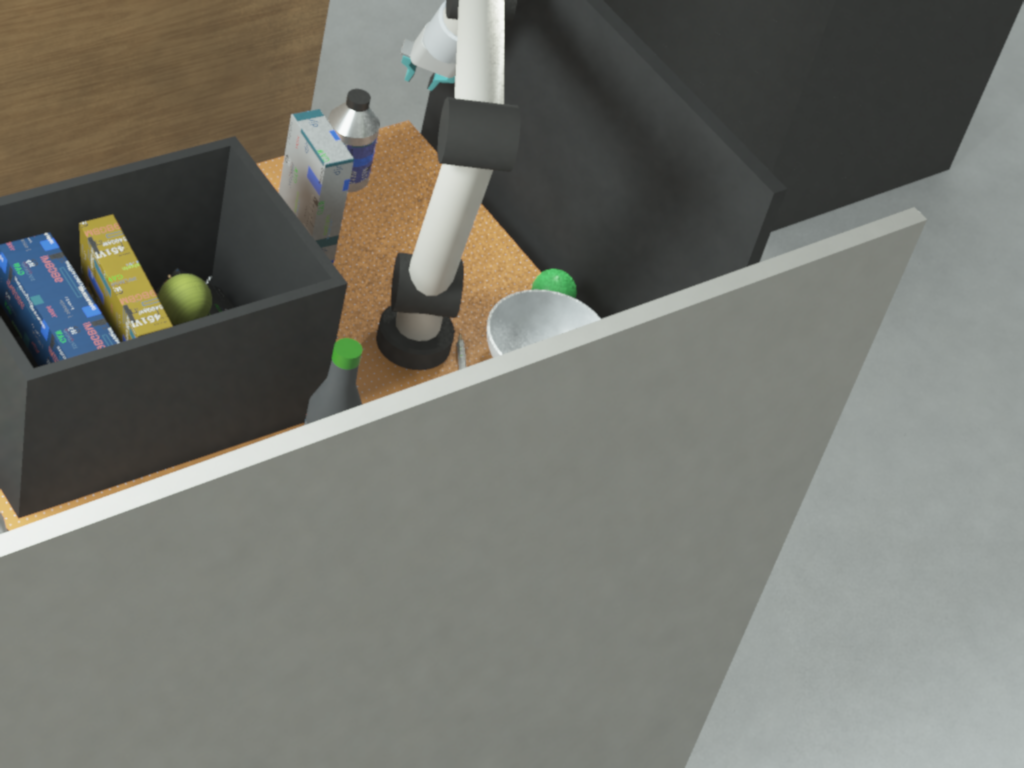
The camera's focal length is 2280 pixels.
how much behind the box at (49, 301) is the surface at (1005, 137)
=> 2.23 m
Checking: how far is the bottle at (357, 134) from my camera right now?
=> 2.87 m
Say the depth of the surface at (516, 84).
=> 2.88 m
Could you estimate how far the surface at (195, 174) is from the camera?
=> 2.62 m
Tell me how far into the scene the surface at (41, 176) sits, measured from the camera.
=> 3.07 m
So how far away from us is the surface at (294, 337) in this picture?
=> 2.51 m
how far the box at (49, 301) from the bottle at (357, 134)
=> 0.56 m
